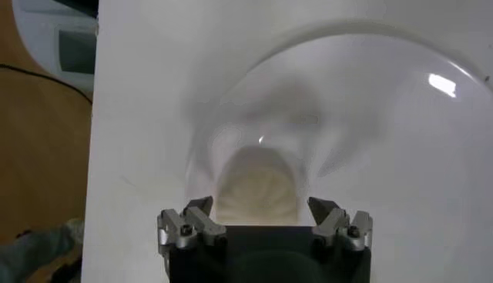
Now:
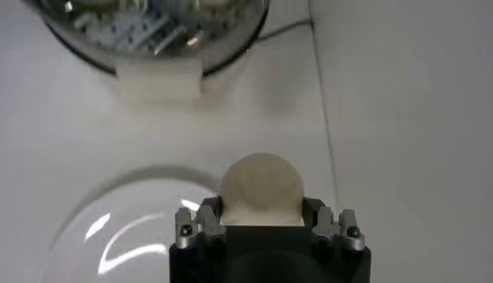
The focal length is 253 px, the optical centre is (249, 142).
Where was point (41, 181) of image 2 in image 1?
[195, 28]
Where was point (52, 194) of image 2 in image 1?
[208, 50]
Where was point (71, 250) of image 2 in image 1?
[228, 138]
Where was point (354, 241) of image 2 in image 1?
on the gripper
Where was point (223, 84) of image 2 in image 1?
out of view
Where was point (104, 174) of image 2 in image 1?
[284, 32]
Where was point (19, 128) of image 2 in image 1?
out of view
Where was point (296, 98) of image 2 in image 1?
out of view
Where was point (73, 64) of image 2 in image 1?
out of view
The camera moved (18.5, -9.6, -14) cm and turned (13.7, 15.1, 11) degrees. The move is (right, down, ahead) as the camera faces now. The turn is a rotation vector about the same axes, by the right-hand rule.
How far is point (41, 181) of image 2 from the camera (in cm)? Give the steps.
Match in image 1: (195, 28)
Lens distortion: small
Corrected for the turn = (195, 28) rotated by (-13.7, -15.1, -11) degrees = (110, 106)
Shift in y = 106 - 181 = -75 px
Pixels from centre = 106 - 142 = -36 px
Depth = (focal length × move down - pixels from centre × move ahead) / shift = (253 × (-9.6) - (-36) × (-14)) / (-75) = (-2428.8 - 504) / (-75) = -2932.8 / (-75) = 39.1 cm
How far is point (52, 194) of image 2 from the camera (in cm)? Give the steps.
Match in image 1: (208, 50)
Lens distortion: small
Corrected for the turn = (208, 50) rotated by (-13.7, -15.1, -11) degrees = (127, 125)
Shift in x = 127 - 52 = 75 px
Pixels from centre = 127 - 249 = -122 px
Depth = (focal length × move right - pixels from centre × move ahead) / shift = (253 × 18.5 - (-122) × (-14)) / 75 = (4680.5 - 1708) / 75 = 2972.5 / 75 = 39.6 cm
